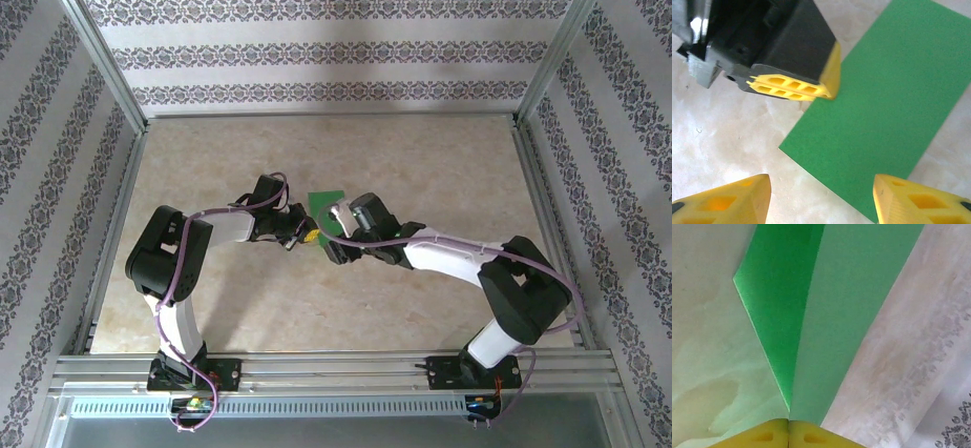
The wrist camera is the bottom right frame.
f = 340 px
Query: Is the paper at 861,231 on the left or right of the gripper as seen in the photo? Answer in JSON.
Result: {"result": "right"}
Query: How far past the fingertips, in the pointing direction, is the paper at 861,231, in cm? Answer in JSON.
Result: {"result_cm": 4.9}
